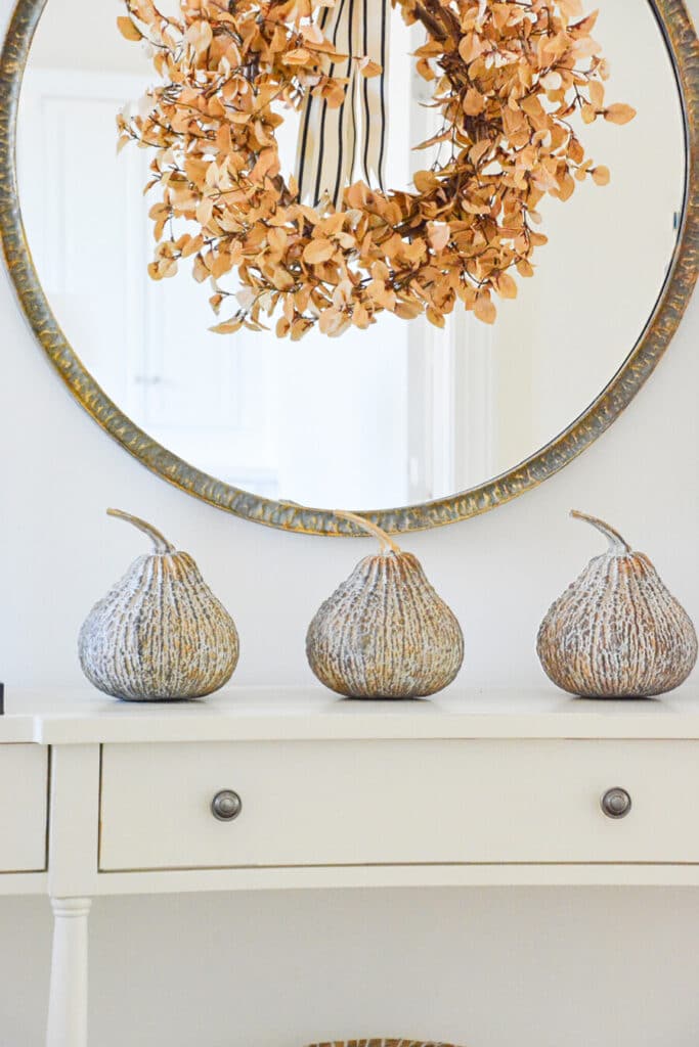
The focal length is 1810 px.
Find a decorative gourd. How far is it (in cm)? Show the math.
Pixel: (159, 630)
Edge pixels: (155, 528), (161, 699)
Size in the image = sqrt((161 - 155)^2 + (699 - 528)^2) = 171 px
Real size ≈ 16.2 cm
Distance from the camera = focal length * real size / size in the image = 1810 * 16.2 / 171 = 171.5 cm
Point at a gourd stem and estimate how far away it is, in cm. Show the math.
Pixel: (369, 529)
Edge pixels: (334, 509), (400, 551)
Size in the image = sqrt((400 - 334)^2 + (551 - 509)^2) = 78 px
Real size ≈ 7.7 cm
Distance from the camera = focal length * real size / size in the image = 1810 * 7.7 / 78 = 178.7 cm
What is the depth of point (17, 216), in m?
1.892
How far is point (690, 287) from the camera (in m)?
1.994
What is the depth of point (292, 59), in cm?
187.8
